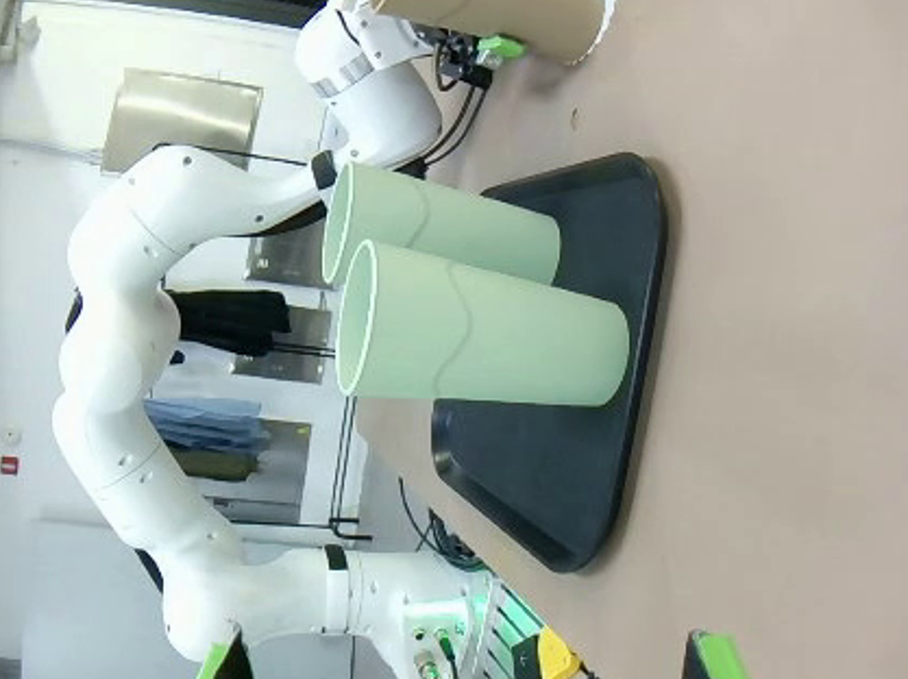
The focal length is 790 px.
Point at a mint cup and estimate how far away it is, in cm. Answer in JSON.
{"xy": [384, 207], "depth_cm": 49.0}
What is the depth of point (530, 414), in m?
0.572
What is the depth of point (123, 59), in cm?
379.5
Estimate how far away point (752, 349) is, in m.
0.353
